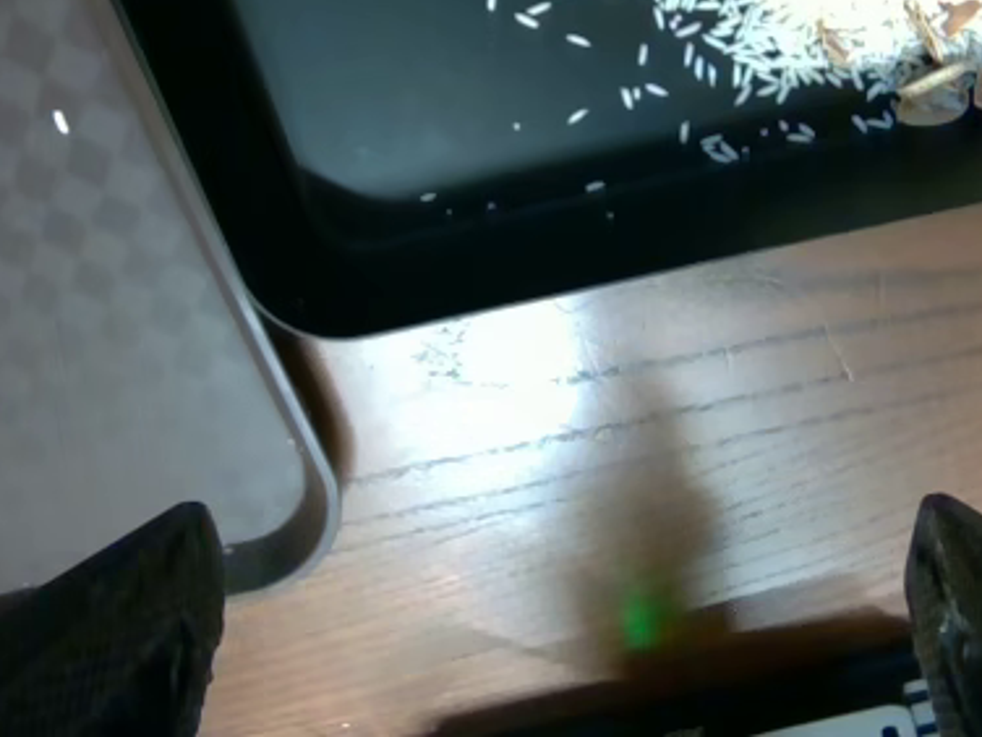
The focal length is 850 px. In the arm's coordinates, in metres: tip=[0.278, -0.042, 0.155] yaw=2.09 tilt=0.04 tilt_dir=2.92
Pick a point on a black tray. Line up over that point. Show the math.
Black tray: pixel (351, 98)
Spot straight below the gripper: (538, 158)
Error right in the image ≈ -0.053 m
Error up in the image ≈ 0.019 m
Image right, in the arm's axes = (cos(yaw), sin(yaw)) = (cos(2.09), sin(2.09)) = (-0.496, 0.868)
Image up, in the arm's axes = (-sin(yaw), cos(yaw)) = (-0.868, -0.496)
Move = error right × image right + error up × image up = -0.053 × (-0.496, 0.868) + 0.019 × (-0.868, -0.496) = (0.010, -0.055) m
New position = tip + move = (0.278, -0.042) + (0.010, -0.055) = (0.288, -0.097) m
Length of the move = √(0.010² + (-0.055)²) = 0.056 m
Lined up before the move (within 0.02 m)? 0.056 ≥ 0.02, so no
